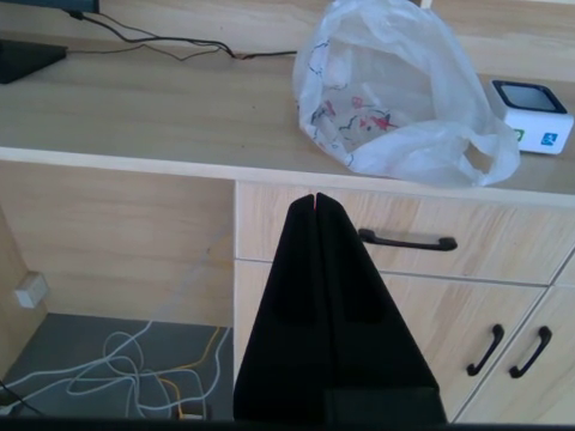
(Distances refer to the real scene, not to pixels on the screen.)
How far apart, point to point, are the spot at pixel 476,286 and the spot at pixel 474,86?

28.4 centimetres

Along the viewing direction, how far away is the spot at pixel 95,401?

119.3 centimetres

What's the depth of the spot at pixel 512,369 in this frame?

66.9 centimetres

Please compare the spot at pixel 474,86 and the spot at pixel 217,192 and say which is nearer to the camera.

The spot at pixel 474,86

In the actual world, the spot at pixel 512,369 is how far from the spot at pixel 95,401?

116.6 centimetres

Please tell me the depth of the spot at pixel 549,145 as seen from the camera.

53.9 centimetres

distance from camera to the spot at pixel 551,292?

56.1 centimetres

